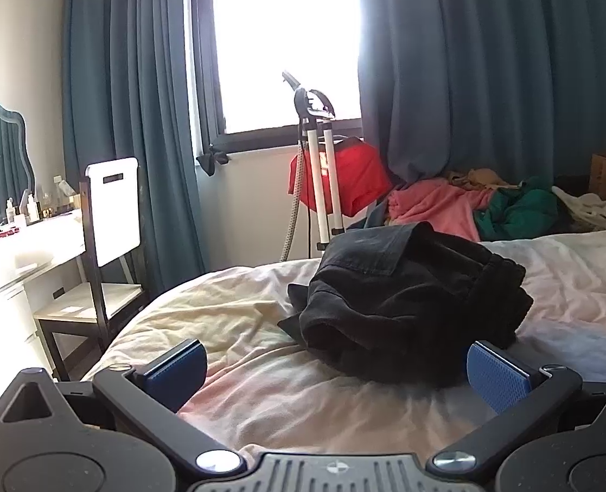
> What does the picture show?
A gripper faces a bundle of black fabric on a bed, in a room with blue curtains, a bright window, a chair, a dressing table and a pile of clothes.
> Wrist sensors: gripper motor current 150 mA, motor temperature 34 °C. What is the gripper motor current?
150 mA
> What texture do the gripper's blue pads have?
The blue pads have a finely ridged, textured surface.
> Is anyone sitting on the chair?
No, the chair is empty.
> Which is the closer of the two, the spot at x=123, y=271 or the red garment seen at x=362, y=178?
the red garment seen at x=362, y=178
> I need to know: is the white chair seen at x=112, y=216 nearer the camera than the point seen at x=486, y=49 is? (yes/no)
yes
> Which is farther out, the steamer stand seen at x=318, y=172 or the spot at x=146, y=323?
the steamer stand seen at x=318, y=172
